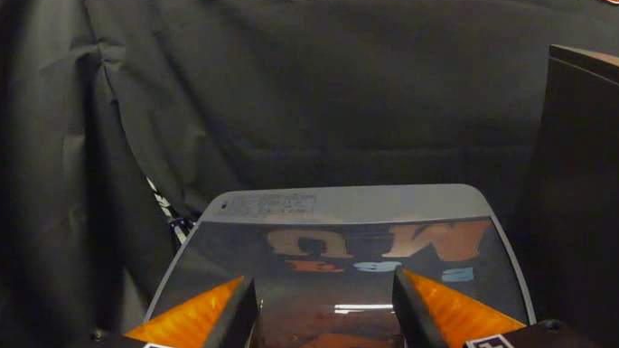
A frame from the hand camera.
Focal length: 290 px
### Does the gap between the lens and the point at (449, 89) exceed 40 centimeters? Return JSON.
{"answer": true}

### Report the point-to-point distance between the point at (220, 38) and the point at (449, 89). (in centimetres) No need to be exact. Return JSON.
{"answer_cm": 54}

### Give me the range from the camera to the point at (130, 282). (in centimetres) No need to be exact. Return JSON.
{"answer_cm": 76}

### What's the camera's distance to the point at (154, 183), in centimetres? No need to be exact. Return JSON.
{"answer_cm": 76}

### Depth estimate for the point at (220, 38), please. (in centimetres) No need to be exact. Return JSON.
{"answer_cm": 59}

